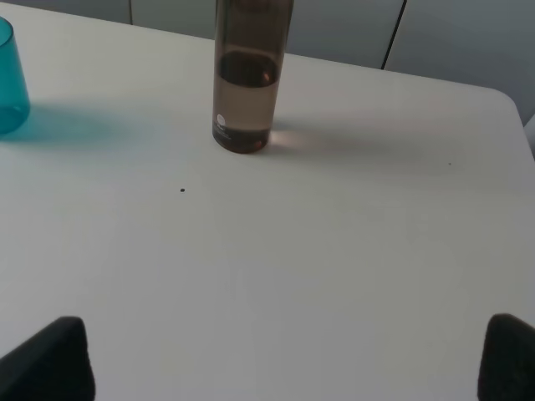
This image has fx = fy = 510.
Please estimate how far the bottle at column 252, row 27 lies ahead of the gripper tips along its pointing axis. 33.7 centimeters
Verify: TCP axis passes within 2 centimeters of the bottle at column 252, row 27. no
